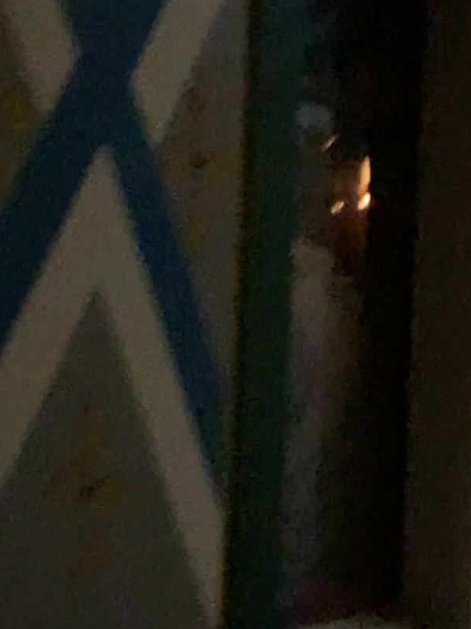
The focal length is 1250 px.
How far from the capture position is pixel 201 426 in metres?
1.64

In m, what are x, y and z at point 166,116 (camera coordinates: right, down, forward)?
(-0.08, -0.25, 1.58)

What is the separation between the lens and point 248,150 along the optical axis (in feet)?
5.61

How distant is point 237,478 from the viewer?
67.0 inches

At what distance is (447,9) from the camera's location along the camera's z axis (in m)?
2.51

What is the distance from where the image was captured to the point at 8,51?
138 centimetres

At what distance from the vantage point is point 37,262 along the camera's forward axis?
1.42 metres

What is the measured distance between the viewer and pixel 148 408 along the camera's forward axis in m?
1.55

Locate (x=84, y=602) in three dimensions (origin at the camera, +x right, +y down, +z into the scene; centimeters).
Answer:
(-18, 34, 147)

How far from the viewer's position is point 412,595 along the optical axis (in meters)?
2.43

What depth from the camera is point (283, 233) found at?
5.84 ft
